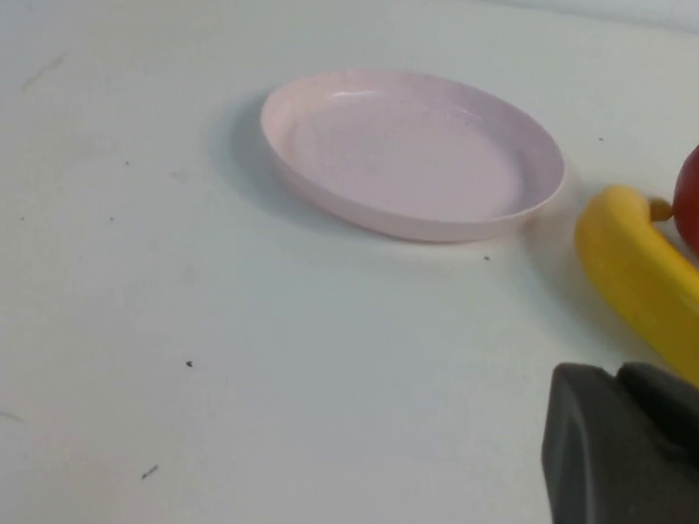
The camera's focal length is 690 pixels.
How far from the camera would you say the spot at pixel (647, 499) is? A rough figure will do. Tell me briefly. The z-distance from the camera to the spot at pixel (647, 499) is 71 mm.
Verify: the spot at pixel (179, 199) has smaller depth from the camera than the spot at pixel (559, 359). No.
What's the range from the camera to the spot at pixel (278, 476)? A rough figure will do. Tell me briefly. The estimated depth of the spot at pixel (278, 476) from the camera is 247 mm.
